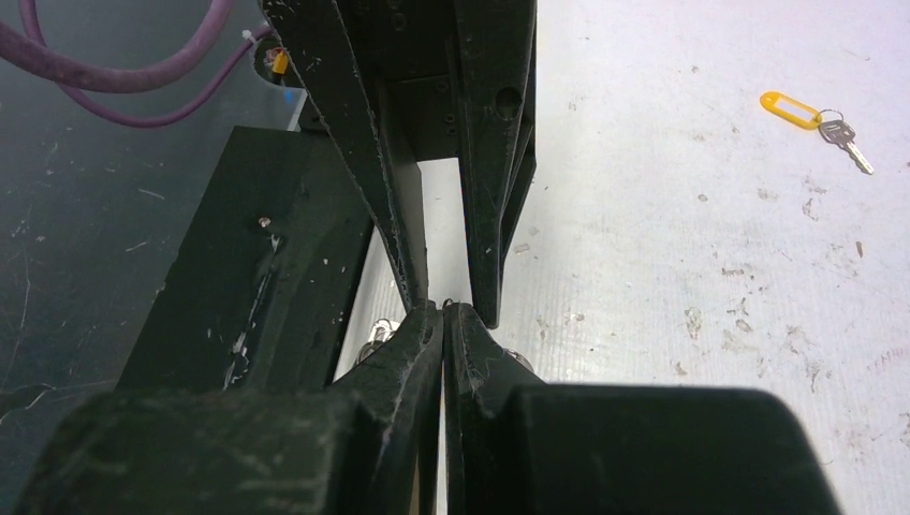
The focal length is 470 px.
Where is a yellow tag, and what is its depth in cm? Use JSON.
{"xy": [784, 106], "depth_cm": 38.6}
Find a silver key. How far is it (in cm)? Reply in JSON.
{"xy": [838, 134], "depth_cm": 37.0}
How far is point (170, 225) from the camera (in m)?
0.35
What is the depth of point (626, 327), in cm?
30.5
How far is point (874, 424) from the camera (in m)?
0.28
